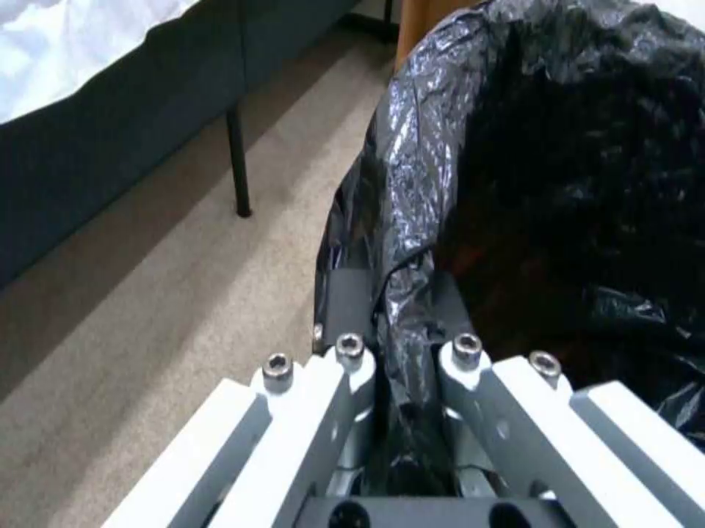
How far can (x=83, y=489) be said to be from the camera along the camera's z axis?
1.331 feet

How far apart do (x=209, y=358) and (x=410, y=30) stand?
0.920m

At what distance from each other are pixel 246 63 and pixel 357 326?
1.810 ft

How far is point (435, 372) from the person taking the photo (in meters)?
0.091

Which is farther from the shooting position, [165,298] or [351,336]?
[165,298]

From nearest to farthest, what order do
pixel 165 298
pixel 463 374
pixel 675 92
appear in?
pixel 463 374 → pixel 675 92 → pixel 165 298

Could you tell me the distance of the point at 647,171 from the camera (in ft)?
0.569

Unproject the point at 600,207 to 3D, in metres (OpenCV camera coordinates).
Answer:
(0.130, -0.022, 0.186)

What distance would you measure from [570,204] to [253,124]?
0.871 meters

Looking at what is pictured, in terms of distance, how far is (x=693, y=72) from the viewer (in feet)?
0.503

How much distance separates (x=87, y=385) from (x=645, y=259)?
1.970ft

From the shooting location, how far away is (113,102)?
14.08 inches

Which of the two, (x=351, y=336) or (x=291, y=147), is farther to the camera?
(x=291, y=147)

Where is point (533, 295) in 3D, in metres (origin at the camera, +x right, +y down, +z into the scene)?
(0.107, 0.014, 0.210)

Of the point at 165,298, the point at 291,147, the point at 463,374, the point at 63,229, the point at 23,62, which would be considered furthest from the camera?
the point at 291,147

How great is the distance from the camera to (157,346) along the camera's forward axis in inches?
20.61

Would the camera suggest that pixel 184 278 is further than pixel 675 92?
Yes

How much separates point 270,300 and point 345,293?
504mm

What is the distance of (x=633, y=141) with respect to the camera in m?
0.169

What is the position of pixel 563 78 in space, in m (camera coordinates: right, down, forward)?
(0.094, -0.062, 0.158)

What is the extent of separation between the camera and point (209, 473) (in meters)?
0.066

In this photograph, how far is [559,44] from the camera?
15.5 centimetres

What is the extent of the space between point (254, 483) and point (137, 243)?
687 mm
